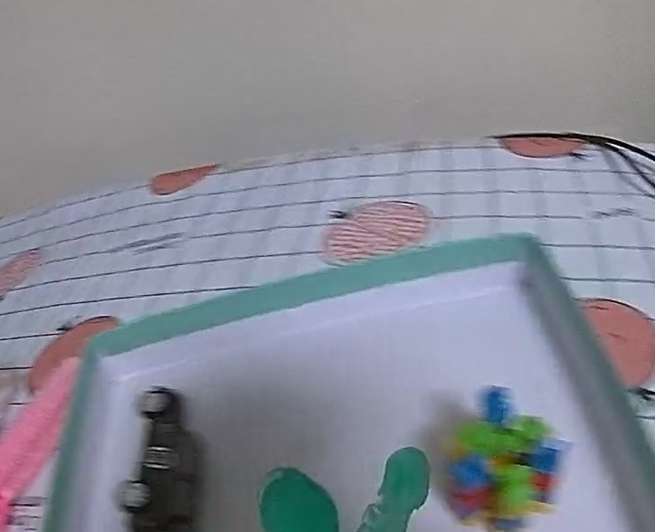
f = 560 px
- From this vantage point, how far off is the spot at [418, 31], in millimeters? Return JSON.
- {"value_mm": 420}
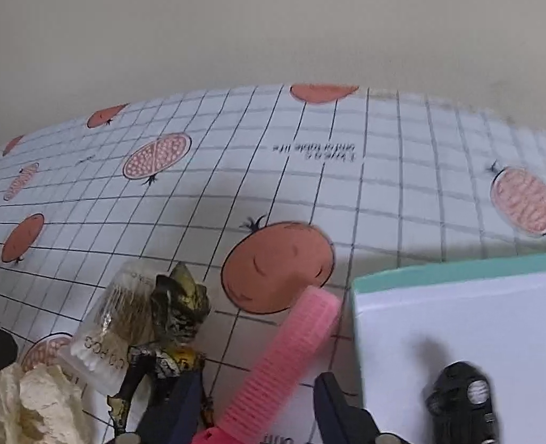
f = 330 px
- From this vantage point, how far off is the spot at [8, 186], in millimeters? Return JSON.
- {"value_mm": 377}
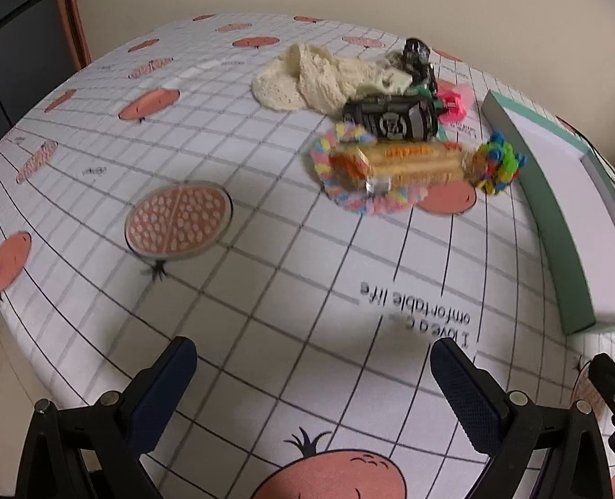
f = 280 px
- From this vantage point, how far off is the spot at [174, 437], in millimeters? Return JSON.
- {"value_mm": 95}
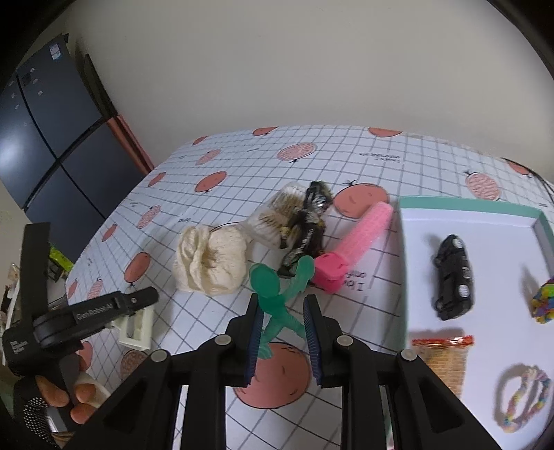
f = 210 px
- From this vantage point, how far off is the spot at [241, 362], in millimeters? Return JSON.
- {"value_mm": 71}
